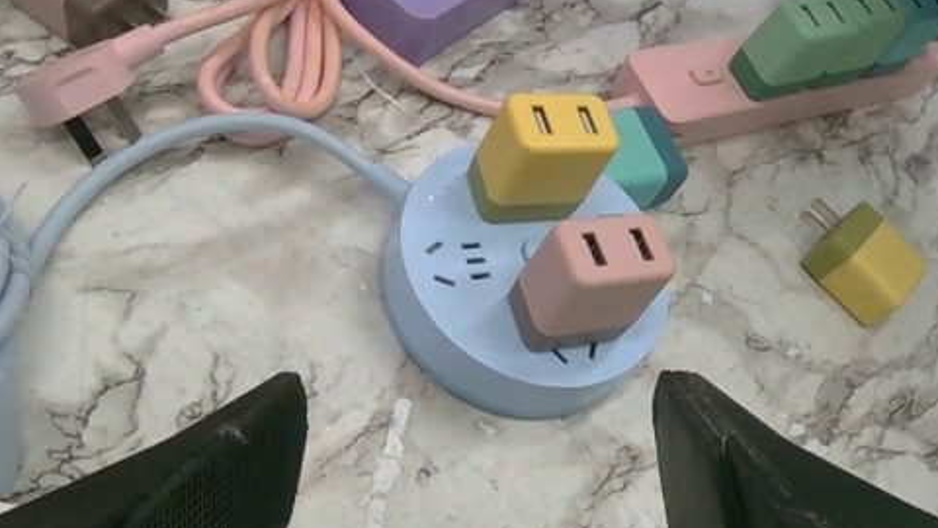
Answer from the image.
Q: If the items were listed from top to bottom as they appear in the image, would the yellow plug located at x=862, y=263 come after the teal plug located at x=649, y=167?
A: yes
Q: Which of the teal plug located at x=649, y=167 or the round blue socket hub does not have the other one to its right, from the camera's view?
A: the teal plug
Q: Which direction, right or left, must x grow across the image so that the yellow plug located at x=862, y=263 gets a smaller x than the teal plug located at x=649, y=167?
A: left
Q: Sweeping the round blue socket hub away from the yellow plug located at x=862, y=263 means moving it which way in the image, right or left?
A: left
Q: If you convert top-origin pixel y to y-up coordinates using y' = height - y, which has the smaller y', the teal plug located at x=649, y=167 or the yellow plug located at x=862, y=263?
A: the yellow plug
